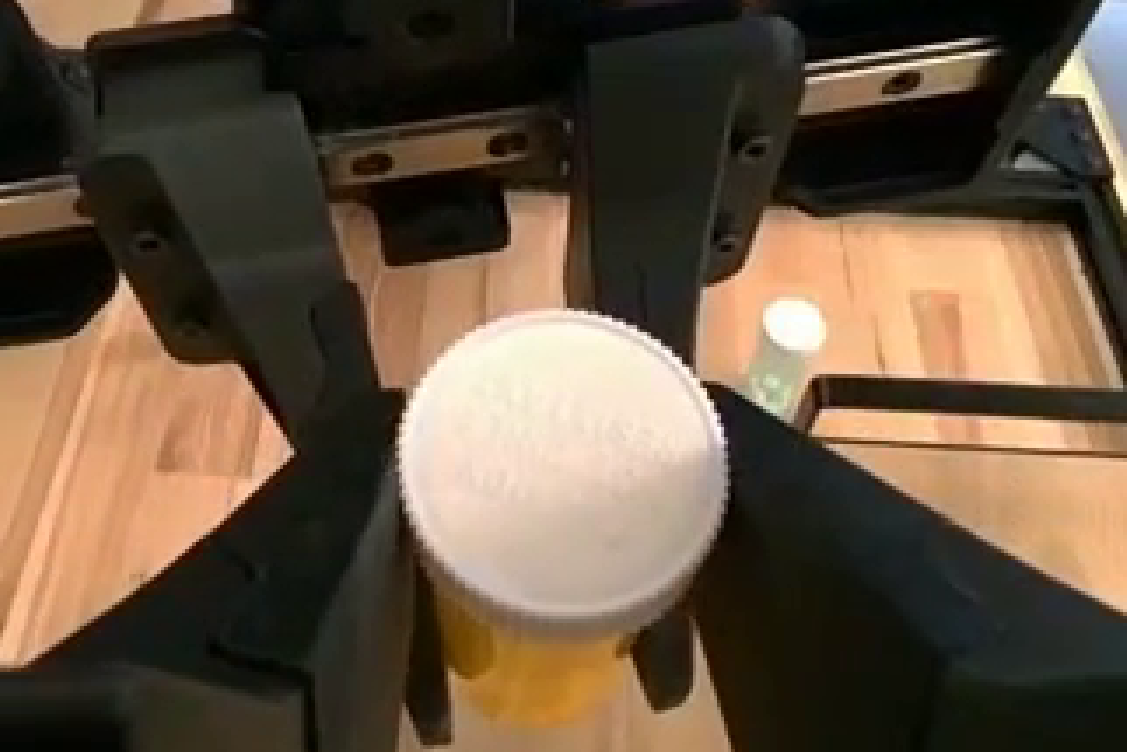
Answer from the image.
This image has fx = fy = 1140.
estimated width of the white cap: 2.5 centimetres.
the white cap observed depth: 8.7 centimetres.
